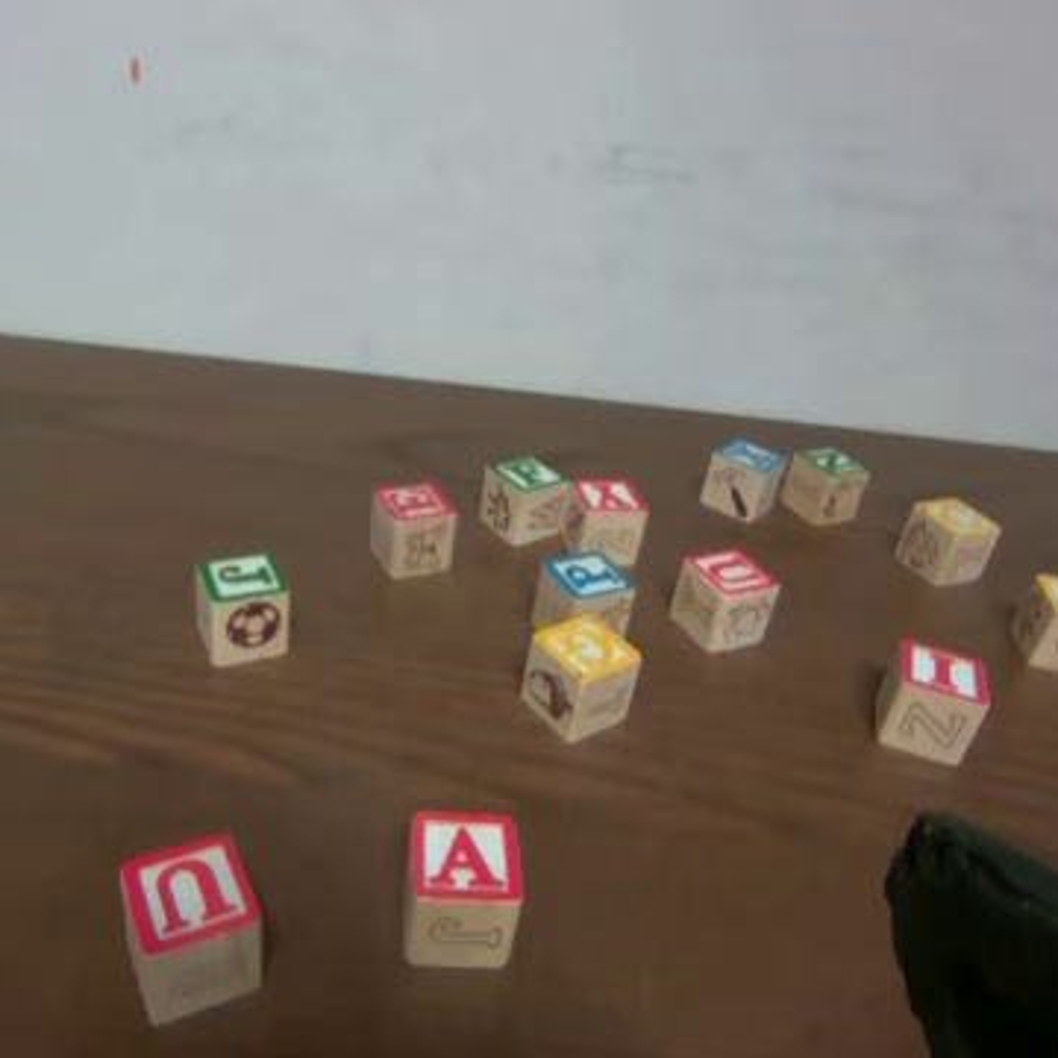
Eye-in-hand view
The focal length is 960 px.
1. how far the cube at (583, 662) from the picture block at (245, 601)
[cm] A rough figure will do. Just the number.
13
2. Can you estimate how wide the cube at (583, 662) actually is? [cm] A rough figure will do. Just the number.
5
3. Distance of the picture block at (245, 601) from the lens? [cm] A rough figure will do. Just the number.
36
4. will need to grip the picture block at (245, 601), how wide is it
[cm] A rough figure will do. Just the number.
3
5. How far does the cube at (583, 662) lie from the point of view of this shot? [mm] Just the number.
343
